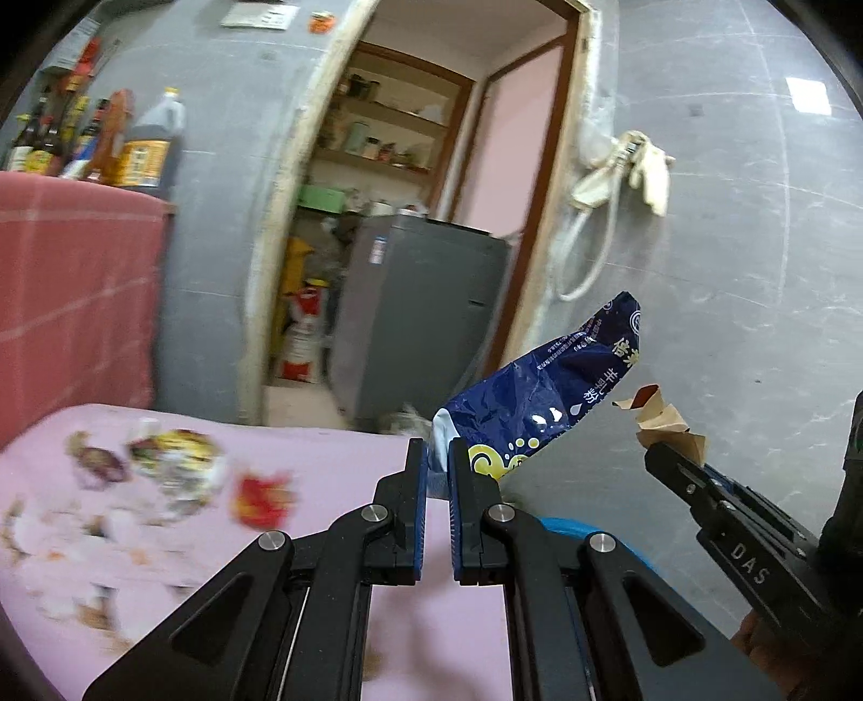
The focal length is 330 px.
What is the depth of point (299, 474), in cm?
25.5
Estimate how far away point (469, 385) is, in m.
1.34
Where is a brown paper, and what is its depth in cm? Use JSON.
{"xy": [661, 422], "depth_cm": 14.8}
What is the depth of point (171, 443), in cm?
20.6
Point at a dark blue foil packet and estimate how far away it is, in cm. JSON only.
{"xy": [513, 412], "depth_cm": 14.3}
